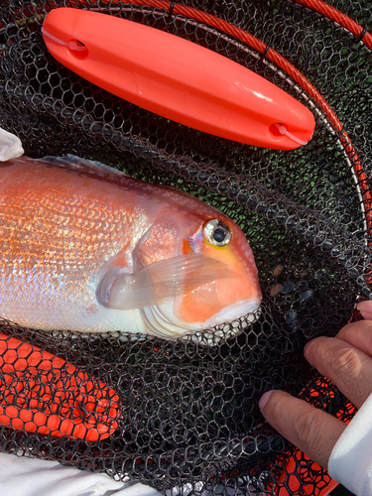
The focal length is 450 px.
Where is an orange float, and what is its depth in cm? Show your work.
Location: (176, 78)
Edges: (43, 25), (310, 134)
Size in the image = sqrt((310 - 43)^2 + (134 - 25)^2) = 288 px
True size ≈ 15.8 cm
Depth = focal length * true size / size in the image = 450 * 15.8 / 288 = 24.7 cm
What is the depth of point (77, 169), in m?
0.29
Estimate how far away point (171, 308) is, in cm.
27.3
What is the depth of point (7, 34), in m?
0.28
